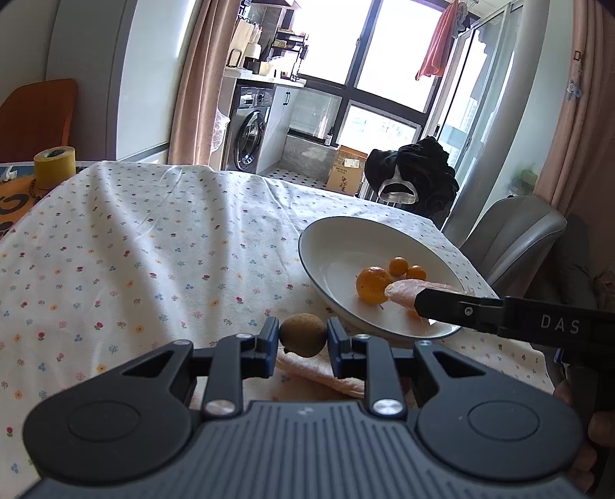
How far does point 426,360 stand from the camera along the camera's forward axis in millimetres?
78

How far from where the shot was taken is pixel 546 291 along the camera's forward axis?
0.927 m

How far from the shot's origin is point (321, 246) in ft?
1.029

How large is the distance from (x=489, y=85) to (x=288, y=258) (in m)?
1.564

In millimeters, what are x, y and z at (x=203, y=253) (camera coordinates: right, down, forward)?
(-105, -3, 285)

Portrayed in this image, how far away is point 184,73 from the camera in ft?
2.852

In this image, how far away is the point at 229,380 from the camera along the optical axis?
0.230 feet

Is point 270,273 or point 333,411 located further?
point 270,273

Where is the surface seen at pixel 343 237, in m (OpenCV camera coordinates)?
(0.047, -0.022, 0.343)

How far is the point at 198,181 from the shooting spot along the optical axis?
42.6 centimetres

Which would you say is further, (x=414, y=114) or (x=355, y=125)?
(x=355, y=125)

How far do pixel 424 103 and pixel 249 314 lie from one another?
2704 mm

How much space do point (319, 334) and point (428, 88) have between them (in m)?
2.762

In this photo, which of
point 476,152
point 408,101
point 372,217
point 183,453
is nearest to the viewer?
point 183,453

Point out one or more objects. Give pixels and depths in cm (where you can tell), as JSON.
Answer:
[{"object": "yellow tape roll", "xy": [54, 166]}, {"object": "small brown round fruit", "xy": [303, 335], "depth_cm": 12.9}, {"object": "grey chair", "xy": [515, 238]}, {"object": "white plate", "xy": [334, 238], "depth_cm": 33.5}]

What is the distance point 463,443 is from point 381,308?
243 millimetres

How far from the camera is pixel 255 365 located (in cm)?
9.7

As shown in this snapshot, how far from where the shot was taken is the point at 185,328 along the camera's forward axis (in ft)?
0.661
